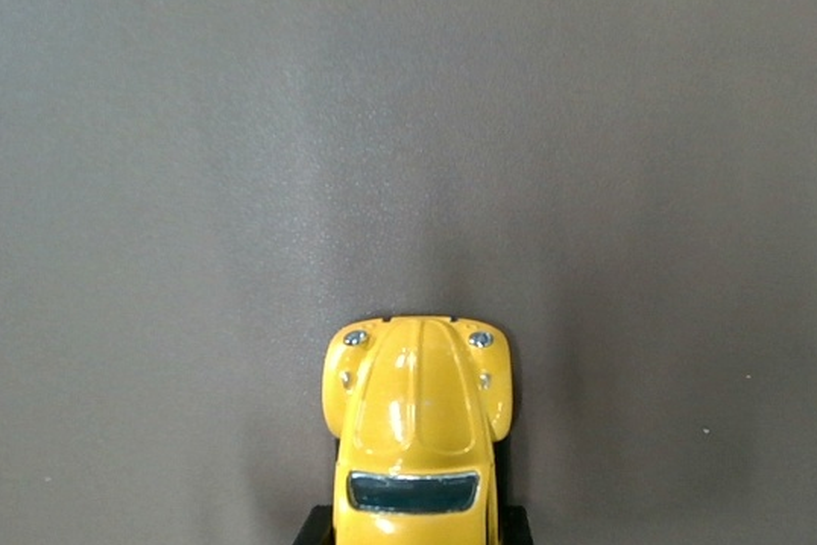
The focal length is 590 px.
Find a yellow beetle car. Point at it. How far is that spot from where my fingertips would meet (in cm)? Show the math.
Where the fingertips would meet: pixel (417, 537), depth ~ 16.4 cm
Yellow beetle car: pixel (416, 387), depth ~ 13.4 cm
Ahead = object depth - fingertip depth = 13.4 - 16.4 = -3.0 cm
Right of the fingertips ~ 0.2 cm
Down from the fingertips ~ -4.6 cm
Straight-line distance = sqrt(ahead**2 + right**2 + down**2) = sqrt((-3.0)**2 + 0.2**2 + (-4.6)**2) = 5.5 cm
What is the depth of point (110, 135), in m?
0.160
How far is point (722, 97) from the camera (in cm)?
15.6
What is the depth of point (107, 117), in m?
0.159
